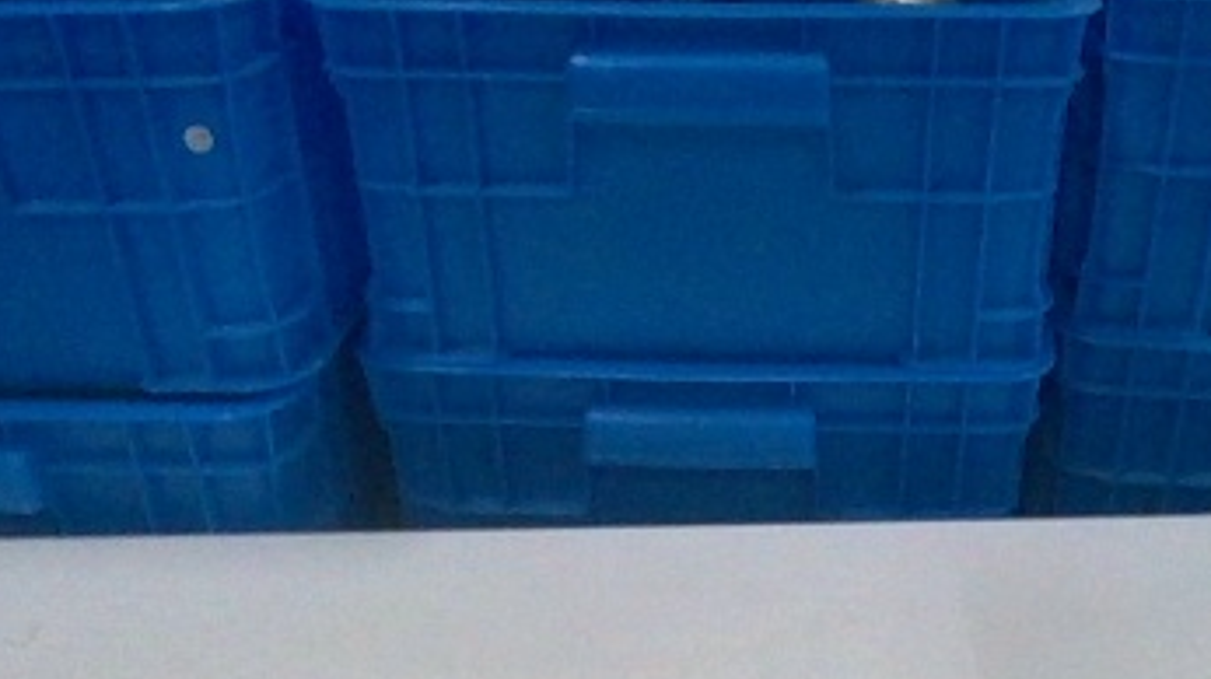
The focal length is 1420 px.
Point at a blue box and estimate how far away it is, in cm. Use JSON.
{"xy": [530, 439], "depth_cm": 64.8}
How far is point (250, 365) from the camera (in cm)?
58.3
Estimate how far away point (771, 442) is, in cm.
63.2
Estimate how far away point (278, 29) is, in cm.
54.5
